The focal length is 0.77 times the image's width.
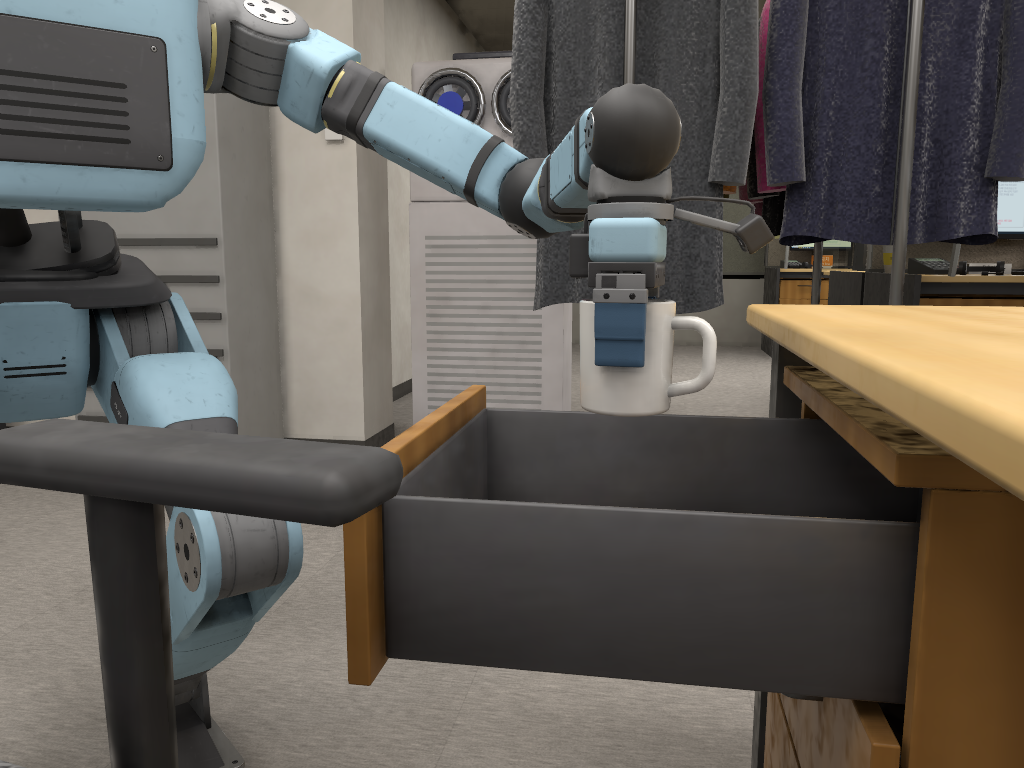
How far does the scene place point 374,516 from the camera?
53.9 cm

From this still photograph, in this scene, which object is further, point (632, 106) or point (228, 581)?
point (228, 581)

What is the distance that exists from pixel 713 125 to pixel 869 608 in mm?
1507

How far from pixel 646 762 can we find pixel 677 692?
0.221 metres

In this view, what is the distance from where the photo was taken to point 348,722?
1334 millimetres

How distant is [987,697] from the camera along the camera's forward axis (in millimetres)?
465

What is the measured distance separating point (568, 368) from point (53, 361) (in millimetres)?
2623

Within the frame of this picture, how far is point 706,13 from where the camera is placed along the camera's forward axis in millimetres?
1769

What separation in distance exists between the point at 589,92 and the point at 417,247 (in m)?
1.620

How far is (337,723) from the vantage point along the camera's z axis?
4.367 feet

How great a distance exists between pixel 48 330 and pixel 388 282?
89.99 inches

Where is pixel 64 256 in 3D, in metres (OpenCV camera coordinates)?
(-0.615, -0.175, 1.086)

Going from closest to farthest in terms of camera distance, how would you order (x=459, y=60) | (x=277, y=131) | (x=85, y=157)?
(x=85, y=157), (x=277, y=131), (x=459, y=60)

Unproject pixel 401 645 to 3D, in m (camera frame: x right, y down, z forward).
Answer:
(-0.078, 0.185, 0.559)

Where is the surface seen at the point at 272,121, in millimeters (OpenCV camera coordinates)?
(-897, -983, 2960)

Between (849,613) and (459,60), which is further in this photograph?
(459,60)

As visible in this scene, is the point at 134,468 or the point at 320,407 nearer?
the point at 134,468

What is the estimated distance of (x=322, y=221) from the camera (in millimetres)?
2985

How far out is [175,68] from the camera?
0.929 metres

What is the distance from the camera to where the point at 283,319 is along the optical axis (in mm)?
3071

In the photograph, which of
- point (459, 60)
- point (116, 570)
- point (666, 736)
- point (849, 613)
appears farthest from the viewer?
point (459, 60)

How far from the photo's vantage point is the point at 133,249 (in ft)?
8.894

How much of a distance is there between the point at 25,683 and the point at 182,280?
5.057 ft
